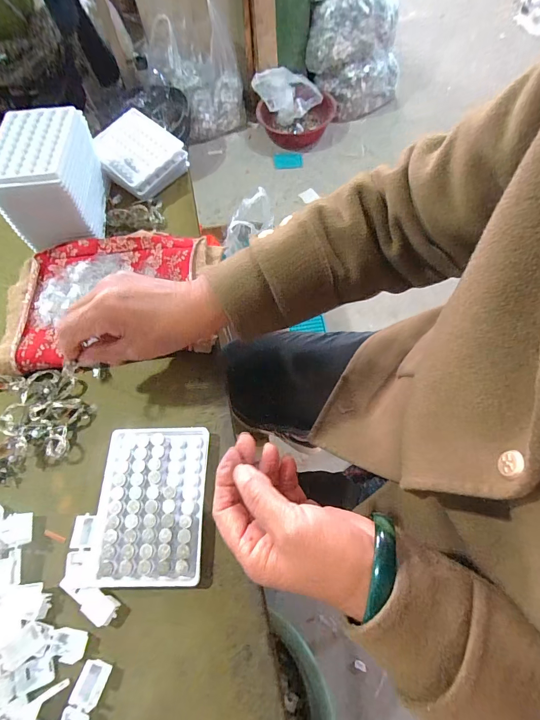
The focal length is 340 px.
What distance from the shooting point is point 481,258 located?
18.8 centimetres

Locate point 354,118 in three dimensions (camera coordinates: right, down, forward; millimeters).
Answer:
(403, -1156, 1622)

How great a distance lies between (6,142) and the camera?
1.381 ft

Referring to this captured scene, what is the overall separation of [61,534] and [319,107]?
185.0 centimetres

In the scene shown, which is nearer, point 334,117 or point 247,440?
point 247,440

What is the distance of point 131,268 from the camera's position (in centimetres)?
41.1

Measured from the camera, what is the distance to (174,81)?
1.475m

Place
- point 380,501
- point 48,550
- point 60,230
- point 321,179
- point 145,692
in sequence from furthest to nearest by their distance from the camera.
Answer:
point 321,179, point 60,230, point 380,501, point 48,550, point 145,692

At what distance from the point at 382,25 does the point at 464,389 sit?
5.801ft

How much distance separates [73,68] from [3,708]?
1699 millimetres

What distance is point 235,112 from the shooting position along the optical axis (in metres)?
1.608

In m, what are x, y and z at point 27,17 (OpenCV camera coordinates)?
(-0.738, -1.041, 1.033)

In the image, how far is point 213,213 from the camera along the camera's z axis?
151.4cm

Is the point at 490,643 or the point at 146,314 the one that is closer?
the point at 490,643

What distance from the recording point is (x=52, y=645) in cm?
26.4

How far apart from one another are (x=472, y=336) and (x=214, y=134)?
1800mm

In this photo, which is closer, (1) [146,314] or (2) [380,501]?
(1) [146,314]

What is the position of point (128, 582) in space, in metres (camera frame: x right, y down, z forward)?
(-0.115, 0.181, 0.276)

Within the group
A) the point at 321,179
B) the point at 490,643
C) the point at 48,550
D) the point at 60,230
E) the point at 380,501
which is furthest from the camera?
the point at 321,179

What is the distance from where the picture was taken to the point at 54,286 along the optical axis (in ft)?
1.317

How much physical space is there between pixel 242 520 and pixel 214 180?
164.0 cm

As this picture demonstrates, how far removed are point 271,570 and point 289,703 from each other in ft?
2.423

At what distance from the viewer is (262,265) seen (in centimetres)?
28.3
